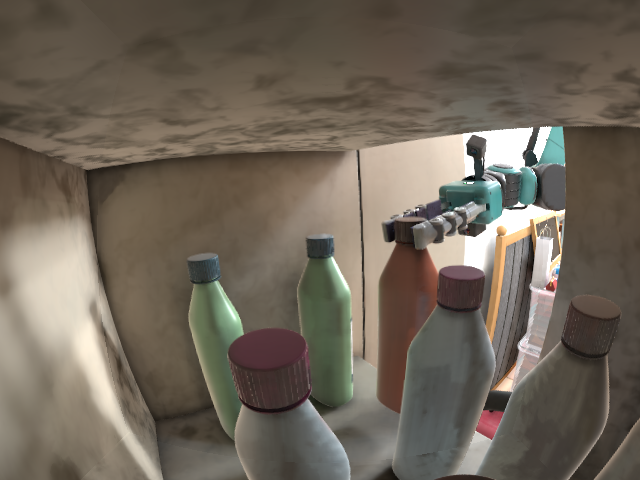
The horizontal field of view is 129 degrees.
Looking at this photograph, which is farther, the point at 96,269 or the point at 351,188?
the point at 351,188

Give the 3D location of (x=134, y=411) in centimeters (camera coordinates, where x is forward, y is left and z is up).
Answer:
(25.4, 23.0, -21.2)

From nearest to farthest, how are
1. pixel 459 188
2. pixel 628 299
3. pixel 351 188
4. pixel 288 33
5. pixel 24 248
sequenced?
pixel 288 33, pixel 24 248, pixel 628 299, pixel 459 188, pixel 351 188

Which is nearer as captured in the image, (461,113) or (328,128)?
(461,113)

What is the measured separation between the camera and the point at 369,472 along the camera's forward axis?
10.12 inches

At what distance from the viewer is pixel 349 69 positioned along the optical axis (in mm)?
108

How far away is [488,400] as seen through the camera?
1.122 feet

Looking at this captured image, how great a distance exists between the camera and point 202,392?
1.215 ft

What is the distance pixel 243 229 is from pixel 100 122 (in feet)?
0.867

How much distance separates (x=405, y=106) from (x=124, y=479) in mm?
367

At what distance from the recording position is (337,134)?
0.280 metres

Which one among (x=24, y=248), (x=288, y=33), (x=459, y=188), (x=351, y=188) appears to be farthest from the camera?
(x=351, y=188)

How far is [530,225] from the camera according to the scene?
3.876 ft

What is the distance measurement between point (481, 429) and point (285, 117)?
4.461ft

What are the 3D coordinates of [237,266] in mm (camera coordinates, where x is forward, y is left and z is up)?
(380, 114, -37)

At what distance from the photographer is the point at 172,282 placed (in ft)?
1.098

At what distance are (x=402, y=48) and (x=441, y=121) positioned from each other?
0.493 ft

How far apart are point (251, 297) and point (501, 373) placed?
167.7 cm

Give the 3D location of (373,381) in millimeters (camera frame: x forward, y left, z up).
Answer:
(437, -91, -241)

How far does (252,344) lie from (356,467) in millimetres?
285

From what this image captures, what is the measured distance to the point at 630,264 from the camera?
0.465ft

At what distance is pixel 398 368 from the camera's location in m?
0.313

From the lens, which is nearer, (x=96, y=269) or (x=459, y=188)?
(x=96, y=269)
